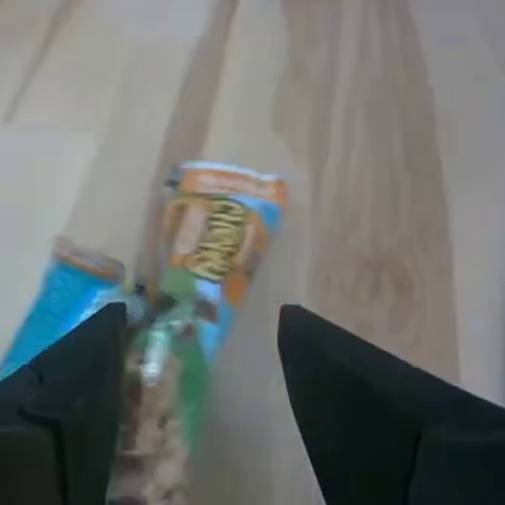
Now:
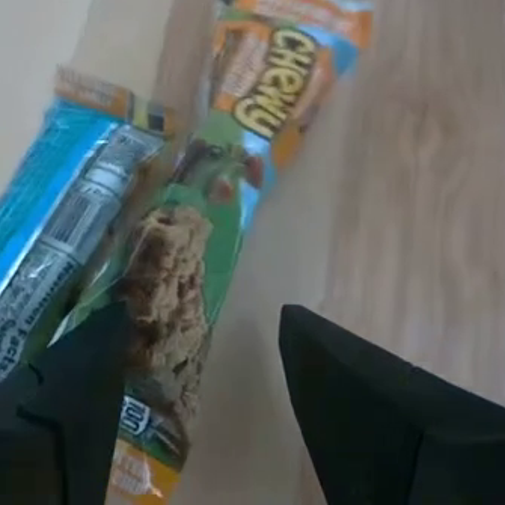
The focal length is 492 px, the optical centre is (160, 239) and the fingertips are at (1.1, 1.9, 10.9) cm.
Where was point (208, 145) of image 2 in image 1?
[169, 294]
